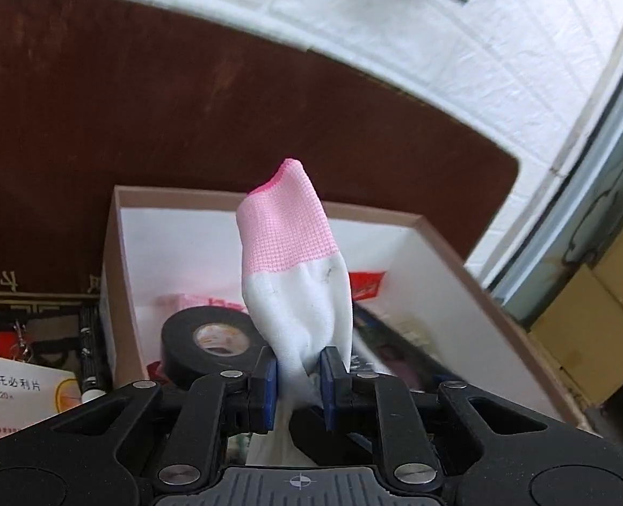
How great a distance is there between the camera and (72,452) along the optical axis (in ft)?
0.19

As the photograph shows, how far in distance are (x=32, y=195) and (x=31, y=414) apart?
0.14 metres

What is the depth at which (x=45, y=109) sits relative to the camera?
0.19m

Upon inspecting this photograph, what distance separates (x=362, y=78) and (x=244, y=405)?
10.14 inches

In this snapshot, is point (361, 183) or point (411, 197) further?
point (411, 197)

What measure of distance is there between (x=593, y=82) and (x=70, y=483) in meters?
0.79

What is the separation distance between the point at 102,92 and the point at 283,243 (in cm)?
14.8

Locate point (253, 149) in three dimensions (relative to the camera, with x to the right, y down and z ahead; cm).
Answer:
(-4.1, -7.4, 27.8)

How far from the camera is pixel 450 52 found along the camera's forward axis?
34.7cm

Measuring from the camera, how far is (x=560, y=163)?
60.7cm

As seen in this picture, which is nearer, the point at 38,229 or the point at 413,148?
the point at 38,229

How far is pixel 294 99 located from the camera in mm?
267

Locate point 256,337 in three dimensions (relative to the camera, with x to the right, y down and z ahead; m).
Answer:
(-0.036, 0.056, 0.259)

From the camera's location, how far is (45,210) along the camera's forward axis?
0.23m

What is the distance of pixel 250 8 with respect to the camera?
238mm

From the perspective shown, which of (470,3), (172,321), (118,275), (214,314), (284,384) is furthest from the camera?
(470,3)

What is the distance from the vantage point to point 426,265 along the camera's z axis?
0.40m

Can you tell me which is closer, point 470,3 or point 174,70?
point 174,70

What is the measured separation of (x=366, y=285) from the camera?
0.43 meters

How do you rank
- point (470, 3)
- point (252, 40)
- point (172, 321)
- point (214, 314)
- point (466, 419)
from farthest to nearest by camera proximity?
point (470, 3), point (214, 314), point (172, 321), point (252, 40), point (466, 419)

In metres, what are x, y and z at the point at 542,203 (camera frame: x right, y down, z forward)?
(0.421, -0.092, 0.644)

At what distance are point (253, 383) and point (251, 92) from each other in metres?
0.20

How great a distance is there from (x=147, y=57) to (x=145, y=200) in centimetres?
9.3
